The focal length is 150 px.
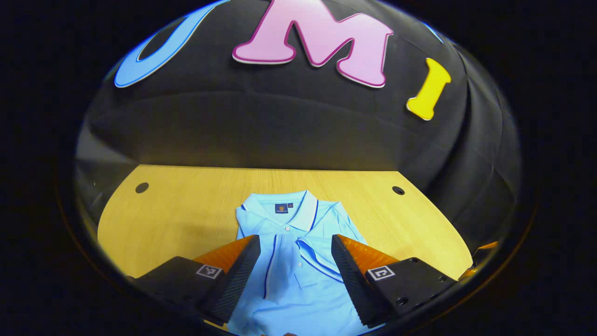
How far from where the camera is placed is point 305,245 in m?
0.221

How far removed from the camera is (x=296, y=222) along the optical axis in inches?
10.72

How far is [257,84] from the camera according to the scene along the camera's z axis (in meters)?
0.243

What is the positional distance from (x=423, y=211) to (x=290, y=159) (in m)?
0.456

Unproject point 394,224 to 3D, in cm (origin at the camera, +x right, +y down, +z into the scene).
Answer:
(23.1, 15.3, 28.6)

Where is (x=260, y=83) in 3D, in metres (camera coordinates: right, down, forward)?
(-0.073, -0.186, 0.242)

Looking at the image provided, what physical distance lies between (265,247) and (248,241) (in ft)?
0.387

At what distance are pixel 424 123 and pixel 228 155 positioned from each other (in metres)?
0.670

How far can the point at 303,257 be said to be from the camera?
0.206 m

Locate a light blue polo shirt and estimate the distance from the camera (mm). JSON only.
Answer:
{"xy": [298, 261], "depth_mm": 196}

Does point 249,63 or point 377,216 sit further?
point 377,216

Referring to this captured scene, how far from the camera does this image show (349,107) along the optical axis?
317 millimetres

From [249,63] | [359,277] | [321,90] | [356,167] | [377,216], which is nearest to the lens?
[359,277]

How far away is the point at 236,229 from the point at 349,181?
0.345 m

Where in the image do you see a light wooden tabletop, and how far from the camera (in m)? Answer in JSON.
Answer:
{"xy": [186, 210], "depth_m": 0.245}

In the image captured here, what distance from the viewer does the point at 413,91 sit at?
0.294 m

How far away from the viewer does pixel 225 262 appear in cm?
7.7

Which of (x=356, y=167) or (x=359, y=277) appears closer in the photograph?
(x=359, y=277)

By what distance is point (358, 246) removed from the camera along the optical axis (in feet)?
0.350
